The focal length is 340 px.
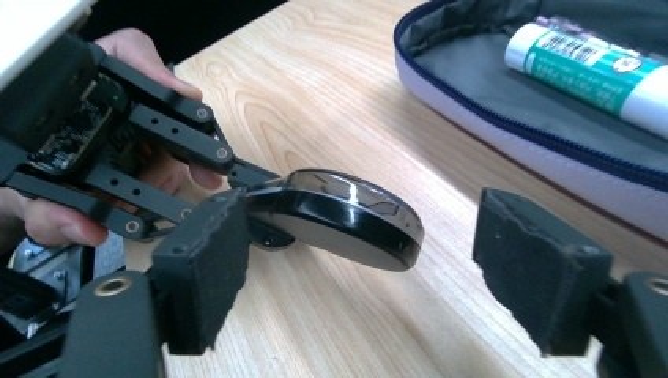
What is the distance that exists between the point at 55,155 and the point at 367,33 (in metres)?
0.260

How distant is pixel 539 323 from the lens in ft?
0.240

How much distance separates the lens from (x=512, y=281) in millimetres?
82

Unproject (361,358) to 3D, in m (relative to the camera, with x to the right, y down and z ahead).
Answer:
(0.011, 0.069, 0.139)

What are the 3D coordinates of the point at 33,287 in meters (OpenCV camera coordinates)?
(-0.829, 0.274, 0.942)

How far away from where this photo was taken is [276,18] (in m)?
0.408

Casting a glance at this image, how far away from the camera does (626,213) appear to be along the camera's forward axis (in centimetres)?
12.2

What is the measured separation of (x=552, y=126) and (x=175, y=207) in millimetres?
184

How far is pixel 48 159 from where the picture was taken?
0.142 metres

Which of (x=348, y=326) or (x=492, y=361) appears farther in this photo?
(x=348, y=326)

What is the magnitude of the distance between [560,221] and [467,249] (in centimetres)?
8.1

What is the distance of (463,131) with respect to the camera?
200 mm

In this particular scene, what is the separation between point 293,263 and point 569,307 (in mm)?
131

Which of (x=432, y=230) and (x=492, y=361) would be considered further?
(x=432, y=230)

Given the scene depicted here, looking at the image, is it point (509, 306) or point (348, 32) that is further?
point (348, 32)

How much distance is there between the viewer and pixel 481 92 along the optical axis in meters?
0.192

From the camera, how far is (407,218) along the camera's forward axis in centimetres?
9.7

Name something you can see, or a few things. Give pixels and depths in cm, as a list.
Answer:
- glue stick (599, 66): 16.0 cm
- disc (347, 216): 9.2 cm
